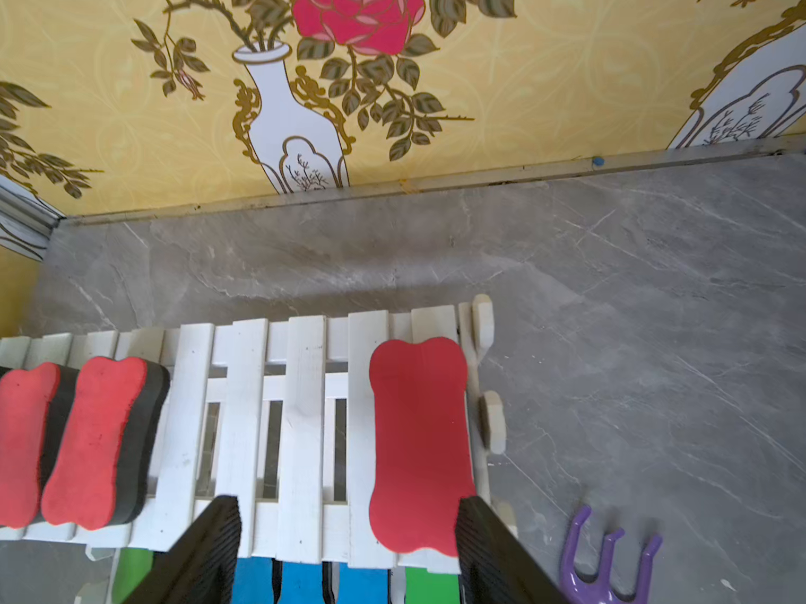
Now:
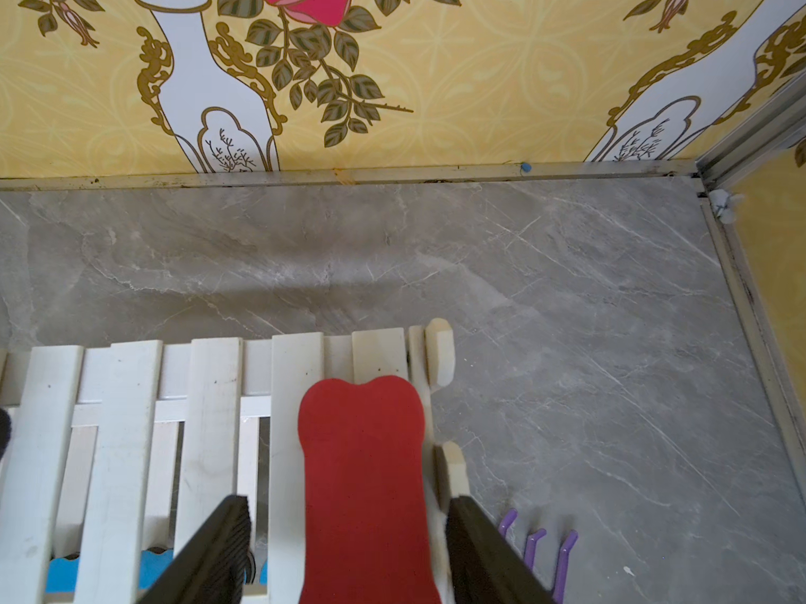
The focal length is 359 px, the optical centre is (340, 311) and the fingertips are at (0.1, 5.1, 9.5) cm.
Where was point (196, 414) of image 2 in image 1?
[293, 372]
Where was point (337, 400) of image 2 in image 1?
[398, 354]
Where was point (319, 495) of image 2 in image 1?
[385, 421]
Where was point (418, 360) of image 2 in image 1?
[466, 330]
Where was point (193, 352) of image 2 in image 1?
[290, 326]
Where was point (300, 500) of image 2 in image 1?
[371, 426]
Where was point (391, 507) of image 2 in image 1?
[440, 433]
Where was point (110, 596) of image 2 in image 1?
[238, 492]
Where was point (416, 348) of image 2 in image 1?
[464, 320]
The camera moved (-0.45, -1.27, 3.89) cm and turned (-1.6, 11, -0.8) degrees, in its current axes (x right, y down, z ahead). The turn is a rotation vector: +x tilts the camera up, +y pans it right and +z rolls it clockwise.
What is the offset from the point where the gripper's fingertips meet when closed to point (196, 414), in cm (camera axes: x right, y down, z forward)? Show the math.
In image 1: (293, 372)
Lens distortion: small
With the camera's turn undone = (293, 372) rotated by (1.6, -11, 0.8) degrees = (220, 363)
Parallax in y = 363 - 414 = -51 px
Pixels from centre = 363 - 311 = 52 px
Depth = (focal length * move down - pixels from centre * move ahead) / parallax = (359 * (-1.27) - 52 * 3.89) / (-51) = (-455.93 - 202.28) / (-51) = -658.21 / (-51) = 12.9 cm
Right of the camera: about -5.2 cm
Down from the camera: about 3.5 cm
From the fingertips = (right, down, depth) - fingertips = (-5.2, 3.5, 12.9) - (0.1, 5.1, 9.5) = (-5.3, -1.6, 3.4) cm
Between the fingers? no
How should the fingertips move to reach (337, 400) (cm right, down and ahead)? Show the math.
In image 1: (398, 354)
Lens distortion: small
With the camera's turn undone = (398, 354) rotated by (1.6, -11, 0.8) degrees = (328, 344)
Parallax in y = 344 - 400 = -56 px
Pixels from centre = 344 - 311 = 33 px
Depth = (focal length * move down - pixels from centre * move ahead) / parallax = (359 * (-1.27) - 33 * 3.89) / (-56) = (-455.93 - 128.37) / (-56) = -584.3 / (-56) = 10.4 cm
Right of the camera: about -0.1 cm
Down from the camera: about 2.4 cm
From the fingertips = (right, down, depth) - fingertips = (-0.1, 2.4, 10.4) - (0.1, 5.1, 9.5) = (-0.2, -2.7, 0.9) cm
Between the fingers? no
